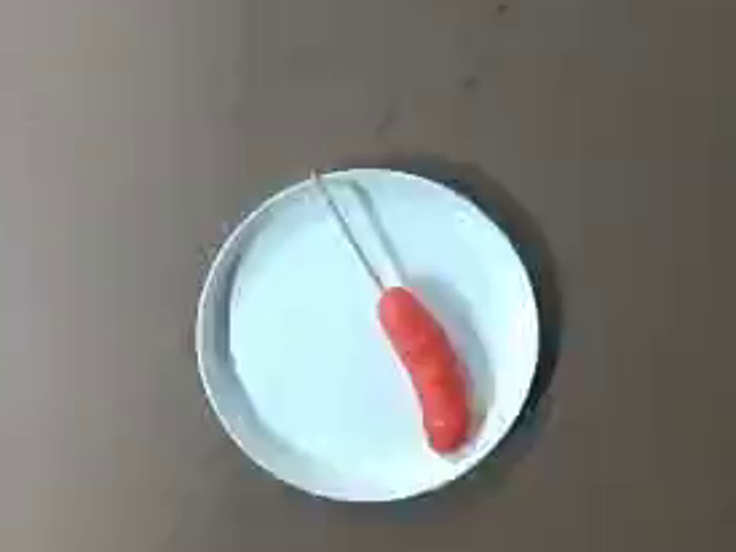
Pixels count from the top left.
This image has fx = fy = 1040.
[request] I want to know how far the red sausage seen at column 426, row 371 is from the camera. Report lengths in millimetres.
[reply] 556 mm.
[request] camera to point column 370, row 419 distance pls
Report lengths in millimetres.
[reply] 582 mm.
[request] Distance of point column 442, row 333 from the lens? Report lengths in millimetres.
[reply] 568 mm.
[request] Based on this photo, what's the distance between the white plate seen at column 295, row 387 and point column 442, row 333? Report lengths in millimetres.
[reply] 87 mm.
[request] Compute the norm of the vector from point column 686, row 159 to the red sausage seen at column 426, row 371. Report lengths in millimetres.
[reply] 176 mm.
